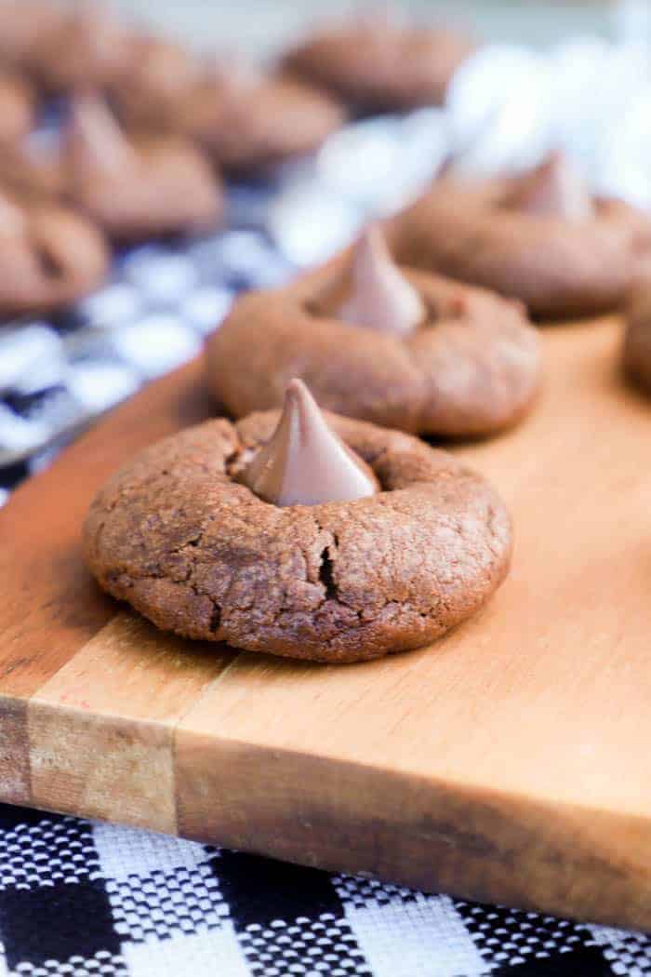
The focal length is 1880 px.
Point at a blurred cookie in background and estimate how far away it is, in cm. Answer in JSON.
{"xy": [379, 60], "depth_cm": 60.4}
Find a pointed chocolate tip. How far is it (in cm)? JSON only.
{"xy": [307, 460], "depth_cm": 29.7}
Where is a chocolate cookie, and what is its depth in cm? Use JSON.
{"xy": [298, 548], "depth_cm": 28.6}
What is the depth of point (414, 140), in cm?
57.2
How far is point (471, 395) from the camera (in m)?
0.356
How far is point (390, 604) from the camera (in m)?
0.286
